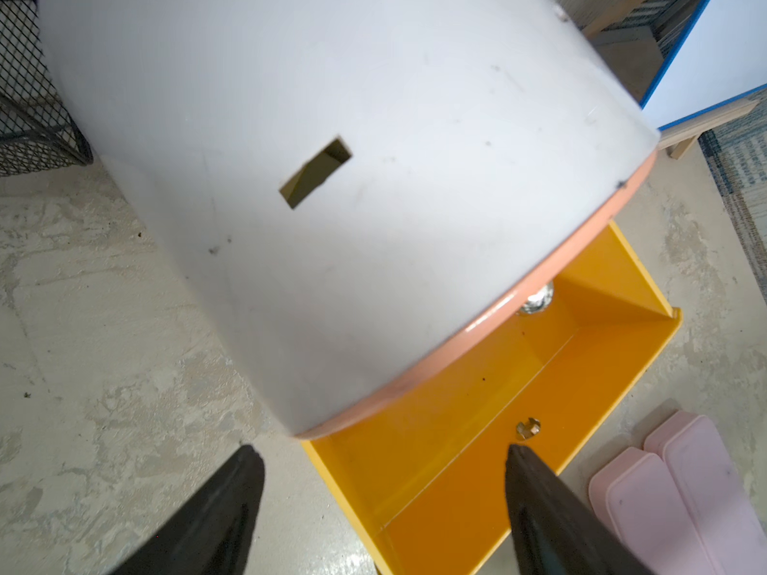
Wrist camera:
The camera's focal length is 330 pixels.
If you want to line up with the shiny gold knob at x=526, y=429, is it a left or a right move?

Right, that's it.

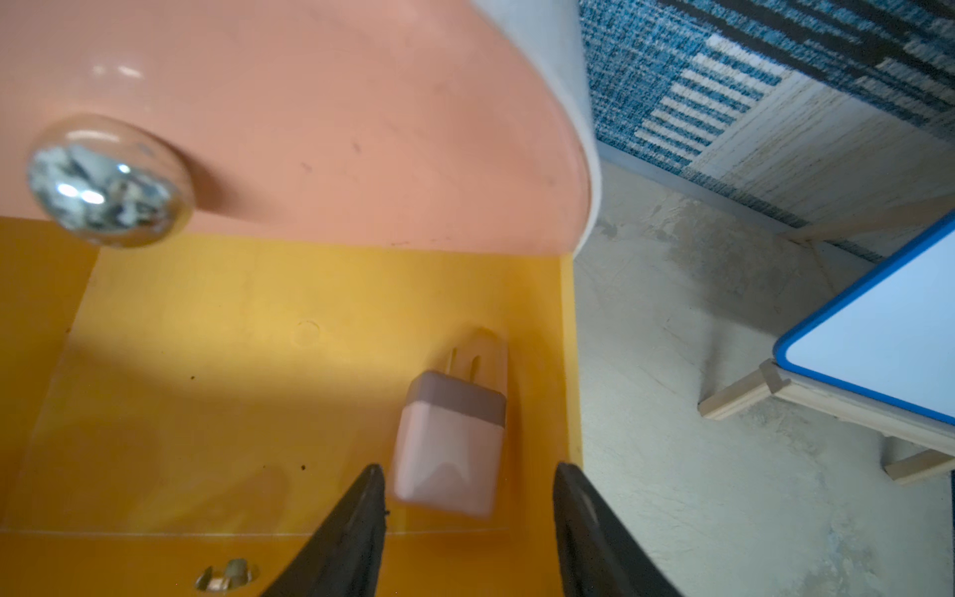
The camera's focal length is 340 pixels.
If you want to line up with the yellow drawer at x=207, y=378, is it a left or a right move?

Left, that's it.

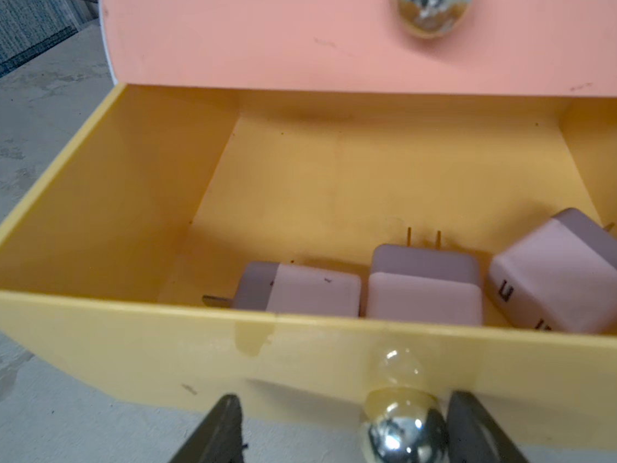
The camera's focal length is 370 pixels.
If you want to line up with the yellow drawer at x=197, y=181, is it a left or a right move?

Left, that's it.

